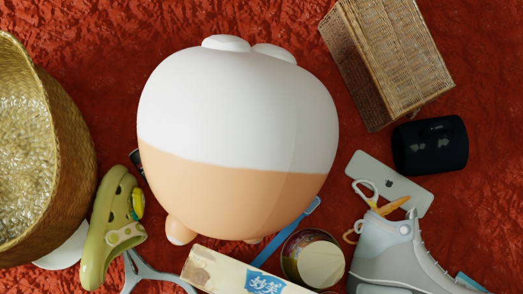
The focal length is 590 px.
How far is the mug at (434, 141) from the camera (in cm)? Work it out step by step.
Edge pixels: (391, 145), (469, 145)
Actual span across the view ≈ 11.6 cm
Apparent span = 469 − 391 = 78 px
Depth = focal length × actual span ÷ apparent span = 590 × 11.6 ÷ 78 = 87.7 cm
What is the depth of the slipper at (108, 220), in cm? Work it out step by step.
Edge pixels: (122, 165), (93, 290)
Actual span across the view ≈ 18.4 cm
Apparent span = √((122 − 93)² + (290 − 165)²) = 128 px
Depth = focal length × actual span ÷ apparent span = 590 × 18.4 ÷ 128 = 84.8 cm
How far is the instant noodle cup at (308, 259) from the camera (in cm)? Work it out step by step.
Edge pixels: (280, 259), (344, 259)
Actual span across the view ≈ 9.6 cm
Apparent span = 344 − 280 = 64 px
Depth = focal length × actual span ÷ apparent span = 590 × 9.6 ÷ 64 = 88.5 cm
